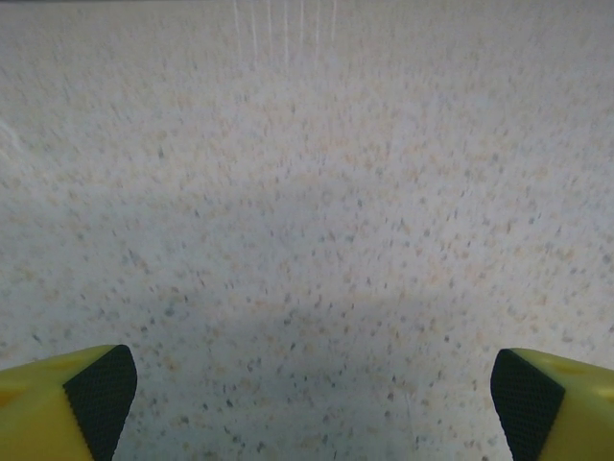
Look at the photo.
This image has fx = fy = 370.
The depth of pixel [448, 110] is 27 centimetres.
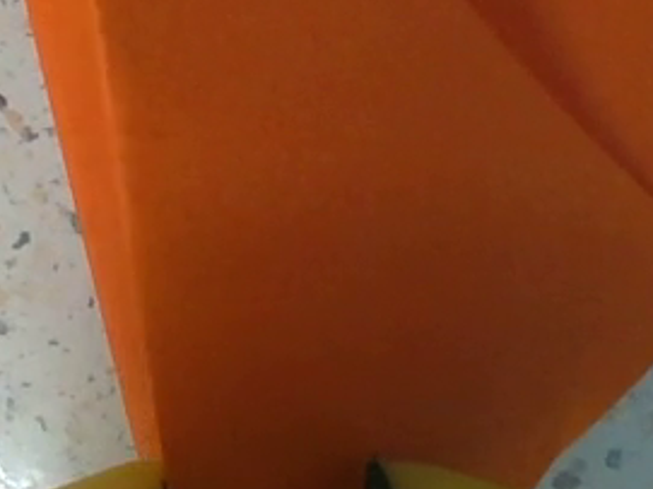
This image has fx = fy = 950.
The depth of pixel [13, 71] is 10 centimetres.
